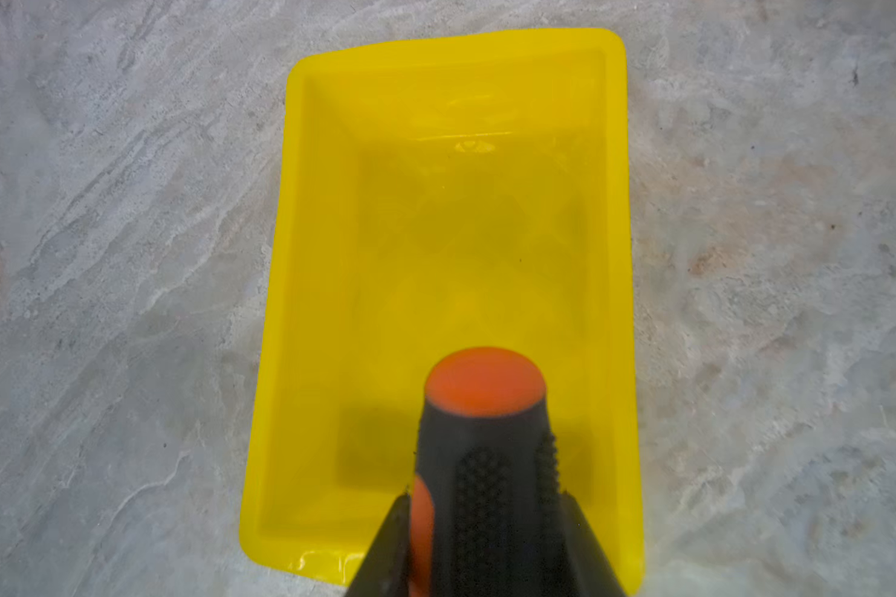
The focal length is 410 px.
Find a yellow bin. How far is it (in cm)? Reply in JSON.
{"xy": [454, 217], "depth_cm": 26.8}
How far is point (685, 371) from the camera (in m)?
0.237
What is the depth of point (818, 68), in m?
0.253
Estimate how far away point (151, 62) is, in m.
0.336
